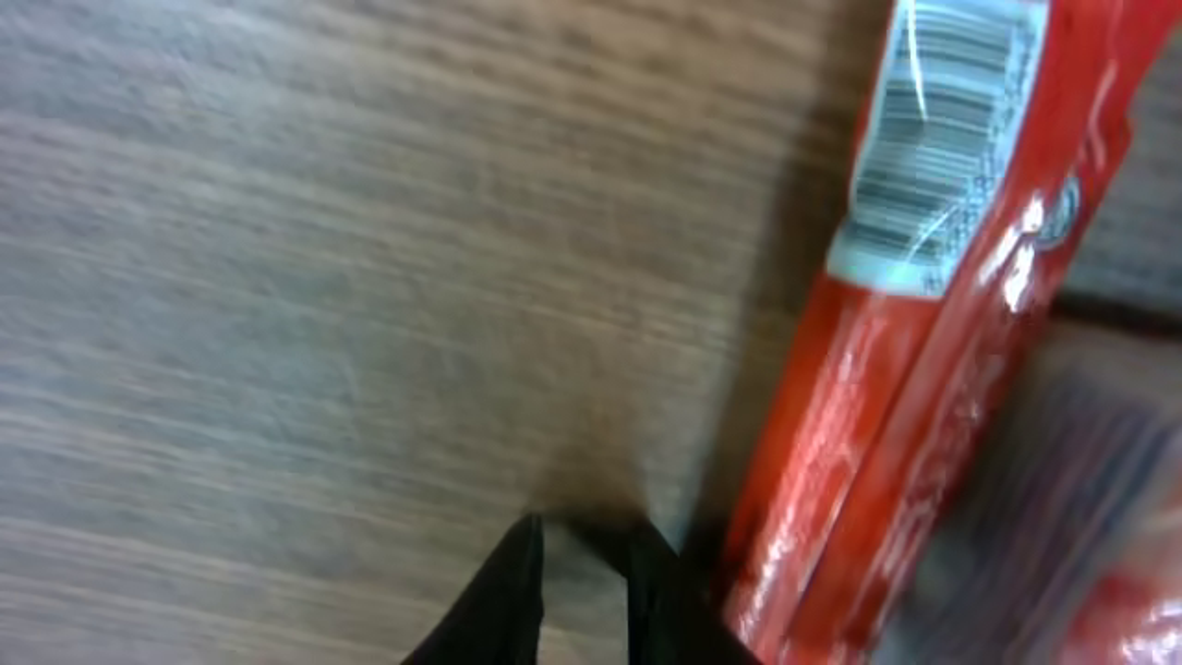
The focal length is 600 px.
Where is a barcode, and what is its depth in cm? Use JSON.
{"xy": [966, 45], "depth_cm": 6.1}
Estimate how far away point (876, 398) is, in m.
0.074
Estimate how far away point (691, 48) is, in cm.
6.9
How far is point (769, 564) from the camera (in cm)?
8.4
